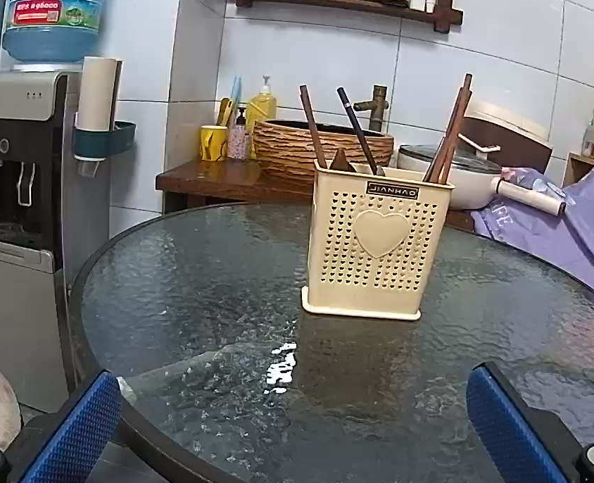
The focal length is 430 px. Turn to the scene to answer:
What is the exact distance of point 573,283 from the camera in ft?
2.10

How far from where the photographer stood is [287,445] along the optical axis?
0.907 ft

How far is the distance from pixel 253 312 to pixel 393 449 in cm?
22.1

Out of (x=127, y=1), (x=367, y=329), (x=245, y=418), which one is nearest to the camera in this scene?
(x=245, y=418)

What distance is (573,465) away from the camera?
0.209 feet

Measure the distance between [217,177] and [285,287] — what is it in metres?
0.64

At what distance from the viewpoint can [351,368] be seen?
373 mm

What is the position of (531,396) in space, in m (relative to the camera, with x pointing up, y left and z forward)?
(-0.145, -0.220, 0.344)

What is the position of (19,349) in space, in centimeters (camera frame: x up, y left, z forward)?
(-29.8, 76.7, 98.8)

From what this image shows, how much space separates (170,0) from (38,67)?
1.228 ft

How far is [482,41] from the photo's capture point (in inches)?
49.16

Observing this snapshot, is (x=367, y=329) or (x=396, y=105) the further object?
(x=396, y=105)

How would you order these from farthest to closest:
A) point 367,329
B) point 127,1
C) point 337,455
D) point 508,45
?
point 508,45 > point 127,1 > point 367,329 > point 337,455

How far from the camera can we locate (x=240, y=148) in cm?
131.0

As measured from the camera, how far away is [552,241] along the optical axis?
88.3 cm

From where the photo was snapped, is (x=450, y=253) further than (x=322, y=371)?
Yes

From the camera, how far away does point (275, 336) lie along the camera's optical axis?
411 millimetres

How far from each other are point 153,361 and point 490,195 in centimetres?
91.1

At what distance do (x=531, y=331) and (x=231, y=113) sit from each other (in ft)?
3.76

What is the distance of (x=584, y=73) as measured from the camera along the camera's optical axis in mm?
1222

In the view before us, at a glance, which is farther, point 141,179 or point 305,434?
point 141,179

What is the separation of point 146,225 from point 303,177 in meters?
0.48

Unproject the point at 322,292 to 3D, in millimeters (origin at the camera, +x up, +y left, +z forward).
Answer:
(-54, -27, 456)
